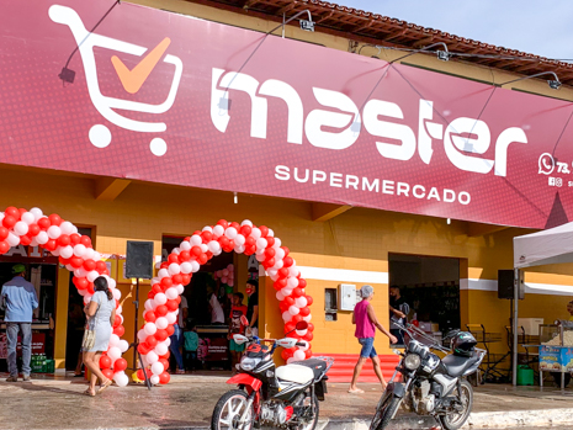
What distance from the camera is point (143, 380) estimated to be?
11.4m

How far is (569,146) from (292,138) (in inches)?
293

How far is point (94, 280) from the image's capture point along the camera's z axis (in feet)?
35.1

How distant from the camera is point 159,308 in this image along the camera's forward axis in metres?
11.0

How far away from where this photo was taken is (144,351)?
36.3ft

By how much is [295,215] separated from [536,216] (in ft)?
18.4

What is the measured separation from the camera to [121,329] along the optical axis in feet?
35.3

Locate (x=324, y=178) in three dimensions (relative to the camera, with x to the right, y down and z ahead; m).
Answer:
(0.70, -0.68, 13.07)

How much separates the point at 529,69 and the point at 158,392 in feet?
38.8

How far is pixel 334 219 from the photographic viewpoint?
14.6 metres

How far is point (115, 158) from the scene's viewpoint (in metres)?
10.9

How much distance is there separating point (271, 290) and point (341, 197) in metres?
2.33

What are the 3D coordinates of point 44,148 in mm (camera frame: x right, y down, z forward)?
(-3734, -1039, 10315)

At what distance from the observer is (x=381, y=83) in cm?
1413

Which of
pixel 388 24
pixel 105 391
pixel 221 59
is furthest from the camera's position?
pixel 388 24

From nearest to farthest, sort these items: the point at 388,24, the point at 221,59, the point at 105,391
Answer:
1. the point at 105,391
2. the point at 221,59
3. the point at 388,24

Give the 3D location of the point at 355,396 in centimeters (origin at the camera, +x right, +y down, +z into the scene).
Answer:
(113, 299, 1129)

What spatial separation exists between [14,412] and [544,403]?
26.8ft

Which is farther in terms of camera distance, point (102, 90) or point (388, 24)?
point (388, 24)

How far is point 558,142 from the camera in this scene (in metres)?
16.5

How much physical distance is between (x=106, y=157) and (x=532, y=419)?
7.48 metres

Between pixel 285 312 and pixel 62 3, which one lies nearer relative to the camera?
pixel 62 3

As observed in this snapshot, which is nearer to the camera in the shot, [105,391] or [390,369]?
[105,391]
